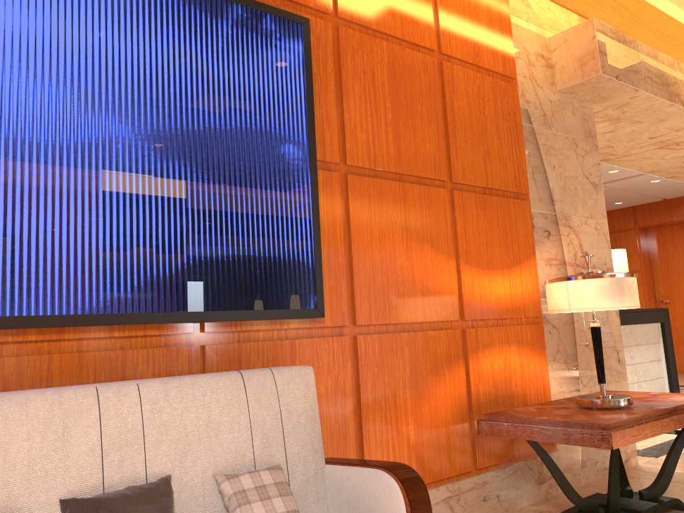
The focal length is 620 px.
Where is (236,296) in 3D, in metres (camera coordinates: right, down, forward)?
(-0.43, 0.16, 2.57)

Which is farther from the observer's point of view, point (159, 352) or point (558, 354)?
point (558, 354)

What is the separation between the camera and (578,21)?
4942 mm

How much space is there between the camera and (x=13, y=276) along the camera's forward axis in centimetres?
205

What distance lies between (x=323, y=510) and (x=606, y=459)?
275 centimetres

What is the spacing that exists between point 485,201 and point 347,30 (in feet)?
4.33

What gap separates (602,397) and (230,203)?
2100 mm

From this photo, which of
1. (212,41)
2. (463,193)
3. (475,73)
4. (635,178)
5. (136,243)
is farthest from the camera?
(635,178)

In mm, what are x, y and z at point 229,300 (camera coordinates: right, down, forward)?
(-457, 177, 2545)

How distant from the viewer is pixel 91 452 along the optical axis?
6.27 feet

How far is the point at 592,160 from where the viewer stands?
477cm

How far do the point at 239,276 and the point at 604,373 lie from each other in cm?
195

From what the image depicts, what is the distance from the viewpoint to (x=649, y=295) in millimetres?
11502

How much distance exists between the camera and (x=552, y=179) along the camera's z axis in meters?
4.37

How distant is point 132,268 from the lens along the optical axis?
2.31 metres

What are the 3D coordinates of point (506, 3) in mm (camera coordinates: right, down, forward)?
(1133, -1747, 4235)

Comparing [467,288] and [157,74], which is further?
[467,288]

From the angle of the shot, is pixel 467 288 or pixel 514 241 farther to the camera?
pixel 514 241

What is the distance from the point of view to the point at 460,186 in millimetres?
3688

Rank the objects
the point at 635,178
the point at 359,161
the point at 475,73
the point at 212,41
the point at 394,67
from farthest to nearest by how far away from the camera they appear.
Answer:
the point at 635,178, the point at 475,73, the point at 394,67, the point at 359,161, the point at 212,41

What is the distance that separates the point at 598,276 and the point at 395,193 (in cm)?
109

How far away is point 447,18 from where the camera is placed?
3.79 m

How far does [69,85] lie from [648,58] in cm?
437
